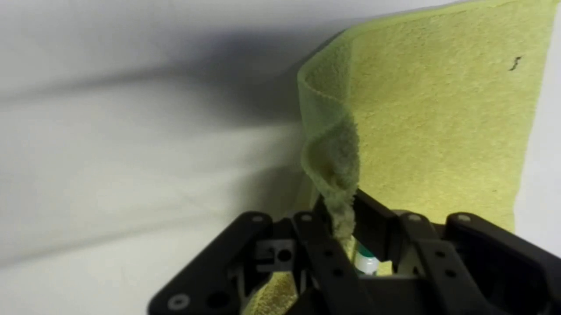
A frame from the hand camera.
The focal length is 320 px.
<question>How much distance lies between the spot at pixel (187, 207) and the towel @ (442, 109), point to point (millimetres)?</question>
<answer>about 184 millimetres</answer>
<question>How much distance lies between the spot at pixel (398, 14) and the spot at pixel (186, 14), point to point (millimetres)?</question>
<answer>about 122 millimetres</answer>
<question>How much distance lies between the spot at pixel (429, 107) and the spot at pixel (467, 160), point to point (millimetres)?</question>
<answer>about 64 millimetres</answer>
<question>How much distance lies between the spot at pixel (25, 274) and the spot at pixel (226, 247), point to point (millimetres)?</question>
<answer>about 157 millimetres</answer>
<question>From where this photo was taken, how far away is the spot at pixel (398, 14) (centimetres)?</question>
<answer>about 19.1 centimetres</answer>
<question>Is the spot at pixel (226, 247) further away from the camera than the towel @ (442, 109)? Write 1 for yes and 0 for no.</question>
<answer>0</answer>
